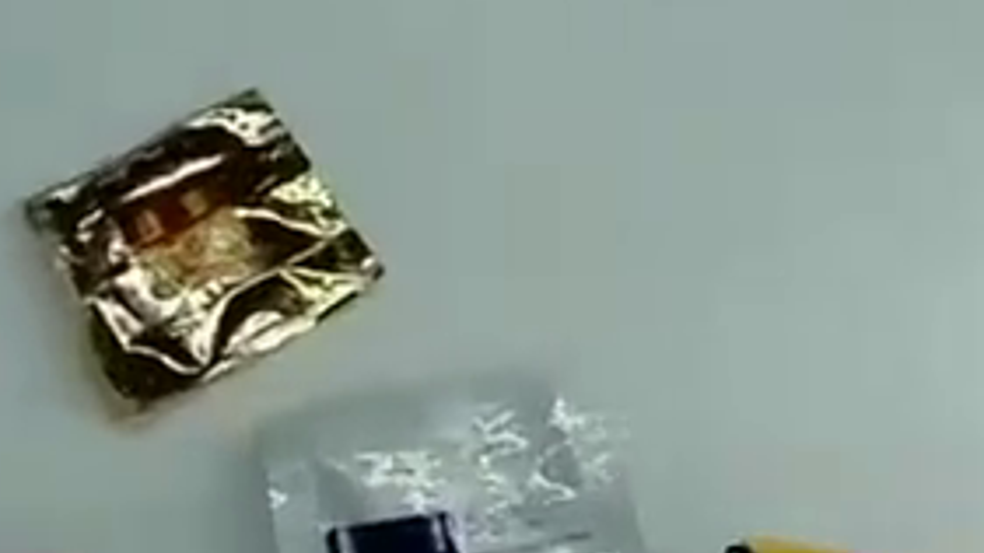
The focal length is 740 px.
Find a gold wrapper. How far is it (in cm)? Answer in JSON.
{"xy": [208, 246], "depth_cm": 15.6}
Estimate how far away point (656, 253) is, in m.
0.16
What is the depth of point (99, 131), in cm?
17.6
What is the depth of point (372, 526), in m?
0.13
